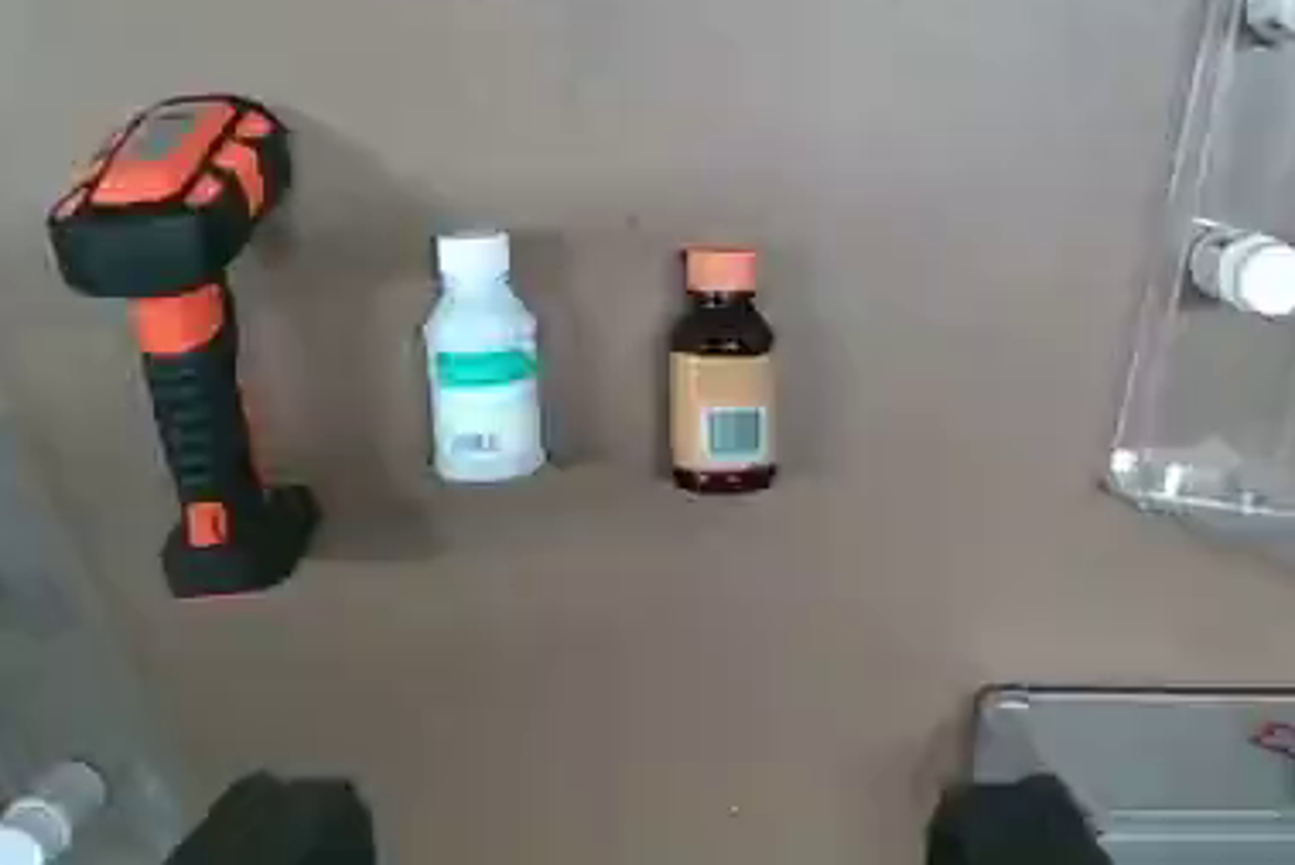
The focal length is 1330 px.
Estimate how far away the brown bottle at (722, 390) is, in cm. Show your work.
True size: about 9.7 cm
Opposite edges: (722, 251), (722, 490)
Apparent size = 490 - 251 = 239 px
Depth = focal length * true size / apparent size = 1330 * 9.7 / 239 = 54.0 cm
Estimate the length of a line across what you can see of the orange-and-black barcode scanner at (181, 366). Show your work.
True size: about 19.3 cm
Opposite edges: (162, 105), (199, 593)
Apparent size = sqrt((199 - 162)^2 + (593 - 105)^2) = 489 px
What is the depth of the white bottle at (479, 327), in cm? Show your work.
True size: about 10.0 cm
Opposite edges: (473, 232), (489, 481)
Apparent size = sqrt((489 - 473)^2 + (481 - 232)^2) = 250 px
Depth = focal length * true size / apparent size = 1330 * 10.0 / 250 = 53.2 cm
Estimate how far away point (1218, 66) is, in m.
0.543
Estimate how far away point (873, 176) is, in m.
0.554
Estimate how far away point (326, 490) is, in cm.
58.5
